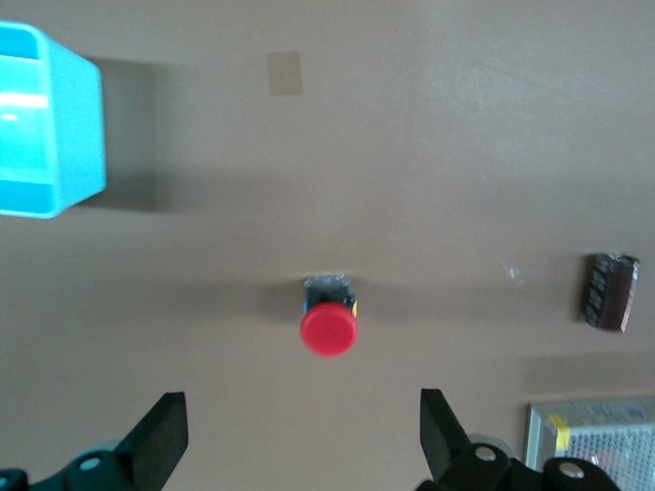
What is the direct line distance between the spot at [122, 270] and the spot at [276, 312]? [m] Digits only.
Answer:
0.132
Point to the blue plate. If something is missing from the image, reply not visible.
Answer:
not visible
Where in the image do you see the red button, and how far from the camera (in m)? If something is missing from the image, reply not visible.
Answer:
[330, 324], 0.265 m
